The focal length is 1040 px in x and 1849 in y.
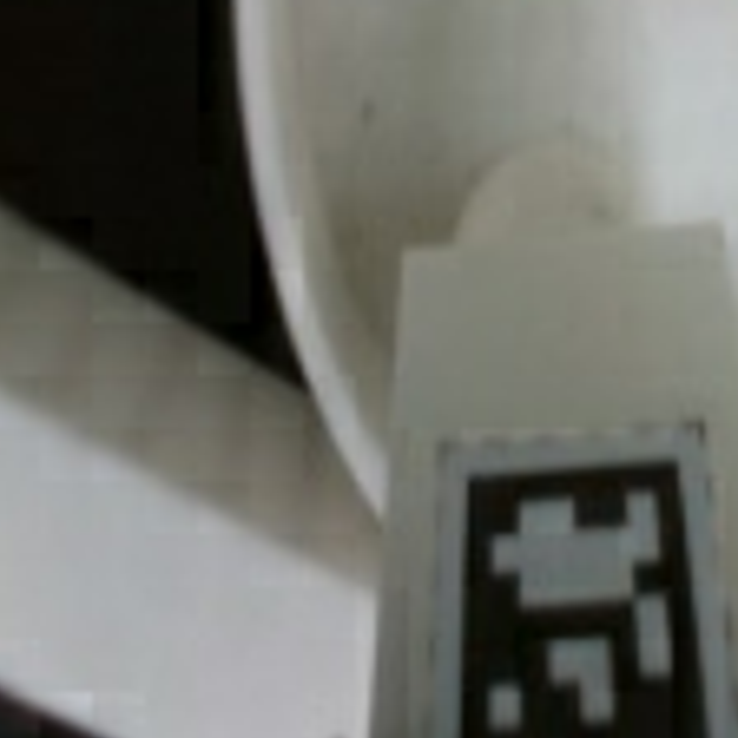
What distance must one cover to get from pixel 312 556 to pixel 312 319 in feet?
0.059

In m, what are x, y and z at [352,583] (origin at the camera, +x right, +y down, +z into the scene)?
(-0.002, 0.015, 0.131)

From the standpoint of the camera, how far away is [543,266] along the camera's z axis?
0.096m

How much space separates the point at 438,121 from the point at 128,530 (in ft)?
0.159

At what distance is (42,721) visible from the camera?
16.8 cm

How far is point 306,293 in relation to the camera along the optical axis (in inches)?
4.85

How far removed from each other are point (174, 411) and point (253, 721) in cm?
2.5

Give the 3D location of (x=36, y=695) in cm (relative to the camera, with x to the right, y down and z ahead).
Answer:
(-3.9, 2.2, 13.2)

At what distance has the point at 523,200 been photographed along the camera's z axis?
13.9 centimetres

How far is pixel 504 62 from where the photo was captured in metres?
0.138

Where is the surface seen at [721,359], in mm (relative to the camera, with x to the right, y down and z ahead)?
(31, 0, 88)

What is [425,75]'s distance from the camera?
13.8cm

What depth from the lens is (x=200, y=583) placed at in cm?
12.9

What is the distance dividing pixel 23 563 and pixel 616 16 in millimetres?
83

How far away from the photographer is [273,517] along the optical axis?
134 millimetres

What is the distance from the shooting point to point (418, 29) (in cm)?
13.7
